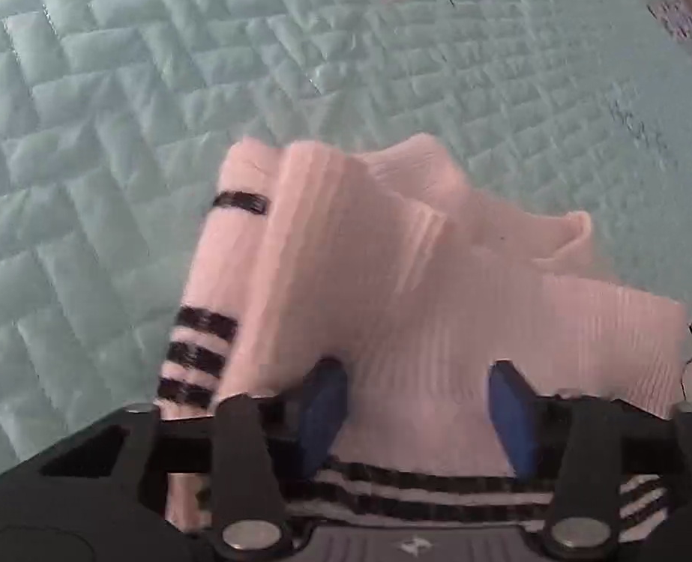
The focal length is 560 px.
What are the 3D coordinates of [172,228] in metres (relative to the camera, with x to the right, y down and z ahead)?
(-0.050, -0.014, 0.154)

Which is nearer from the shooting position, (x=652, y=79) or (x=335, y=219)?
(x=335, y=219)

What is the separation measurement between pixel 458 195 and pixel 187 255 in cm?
10.0

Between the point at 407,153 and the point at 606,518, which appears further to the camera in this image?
the point at 407,153

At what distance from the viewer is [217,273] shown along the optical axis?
13.8 centimetres

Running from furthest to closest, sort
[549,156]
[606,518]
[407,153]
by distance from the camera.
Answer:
1. [549,156]
2. [407,153]
3. [606,518]

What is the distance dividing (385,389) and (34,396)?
9.1 centimetres

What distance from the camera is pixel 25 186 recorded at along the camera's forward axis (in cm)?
13.0

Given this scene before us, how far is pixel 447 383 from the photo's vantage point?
15.0 centimetres

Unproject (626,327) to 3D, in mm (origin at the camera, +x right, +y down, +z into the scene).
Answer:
(115, 21, 209)

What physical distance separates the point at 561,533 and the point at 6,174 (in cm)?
14.8

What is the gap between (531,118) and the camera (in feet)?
0.996

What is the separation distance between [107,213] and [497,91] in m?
0.230

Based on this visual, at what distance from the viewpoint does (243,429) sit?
3.64 inches

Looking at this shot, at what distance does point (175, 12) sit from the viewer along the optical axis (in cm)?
17.9

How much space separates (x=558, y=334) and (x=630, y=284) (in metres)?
0.147

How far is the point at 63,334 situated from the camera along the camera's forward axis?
0.412 ft

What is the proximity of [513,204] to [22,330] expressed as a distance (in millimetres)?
209

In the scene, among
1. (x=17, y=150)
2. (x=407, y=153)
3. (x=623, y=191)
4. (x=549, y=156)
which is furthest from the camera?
(x=623, y=191)

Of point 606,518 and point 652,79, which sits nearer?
point 606,518

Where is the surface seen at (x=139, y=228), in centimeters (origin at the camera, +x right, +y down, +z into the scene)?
(-5.8, -1.4, 14.8)

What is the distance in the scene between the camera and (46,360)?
0.121 meters

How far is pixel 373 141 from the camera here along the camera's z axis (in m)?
0.215
